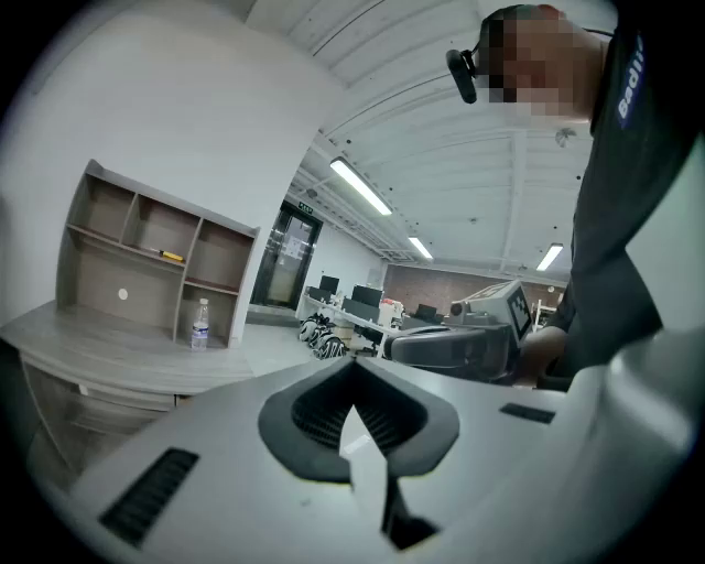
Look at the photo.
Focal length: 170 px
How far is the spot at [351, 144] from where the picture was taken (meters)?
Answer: 1.874 m
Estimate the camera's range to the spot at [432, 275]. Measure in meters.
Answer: 4.917 m
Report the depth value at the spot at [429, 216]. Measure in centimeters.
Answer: 305.5 cm
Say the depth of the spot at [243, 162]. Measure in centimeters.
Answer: 67.5 cm
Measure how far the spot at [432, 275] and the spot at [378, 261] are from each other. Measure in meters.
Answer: 1.790 m
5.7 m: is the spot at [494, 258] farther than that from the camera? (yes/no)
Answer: No
